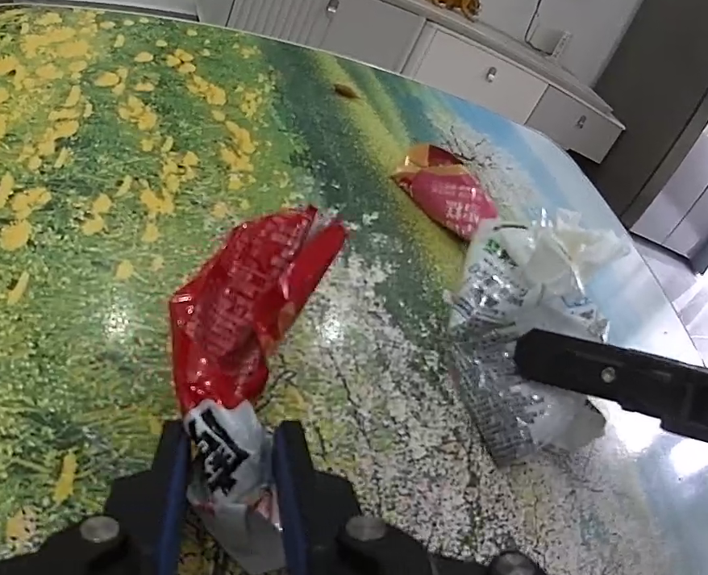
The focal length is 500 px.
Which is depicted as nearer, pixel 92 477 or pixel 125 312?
pixel 92 477

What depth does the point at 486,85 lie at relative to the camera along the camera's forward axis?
5.304ft

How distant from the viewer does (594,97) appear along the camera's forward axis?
182.6 cm

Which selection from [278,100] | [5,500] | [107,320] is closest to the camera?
[5,500]

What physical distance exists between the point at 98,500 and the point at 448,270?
0.184 meters

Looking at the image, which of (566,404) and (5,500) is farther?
(566,404)

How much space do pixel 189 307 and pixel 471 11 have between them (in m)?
1.762

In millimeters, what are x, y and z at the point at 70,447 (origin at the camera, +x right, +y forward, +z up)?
(-72, 108, -42)

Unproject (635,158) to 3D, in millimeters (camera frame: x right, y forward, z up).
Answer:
(1312, 1943, 573)

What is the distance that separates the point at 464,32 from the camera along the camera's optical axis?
1.437m

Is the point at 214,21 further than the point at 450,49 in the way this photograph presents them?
No

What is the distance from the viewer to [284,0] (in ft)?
3.894

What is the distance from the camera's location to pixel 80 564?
5.7 centimetres

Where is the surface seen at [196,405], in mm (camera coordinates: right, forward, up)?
(-36, 109, -28)

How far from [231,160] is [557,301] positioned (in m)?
0.158

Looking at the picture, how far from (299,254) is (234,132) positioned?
140 mm

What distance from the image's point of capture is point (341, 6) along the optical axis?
1.254 meters

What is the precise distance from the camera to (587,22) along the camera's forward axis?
1.826 metres

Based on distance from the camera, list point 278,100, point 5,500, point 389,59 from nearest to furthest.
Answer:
point 5,500, point 278,100, point 389,59

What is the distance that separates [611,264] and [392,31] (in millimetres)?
1255

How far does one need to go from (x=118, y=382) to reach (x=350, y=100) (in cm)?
26.7

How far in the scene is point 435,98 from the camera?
0.418 metres

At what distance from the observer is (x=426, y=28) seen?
1.387 meters
